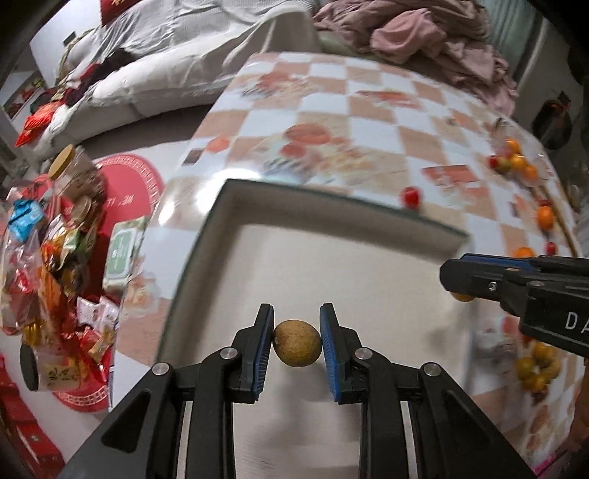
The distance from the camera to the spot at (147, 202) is 17.3 in.
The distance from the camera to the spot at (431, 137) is 9.5 in.
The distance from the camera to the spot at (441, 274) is 4.5 in.
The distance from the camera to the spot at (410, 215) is 6.2 in.
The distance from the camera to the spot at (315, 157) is 8.7 in.
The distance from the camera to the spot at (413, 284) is 6.6 in.
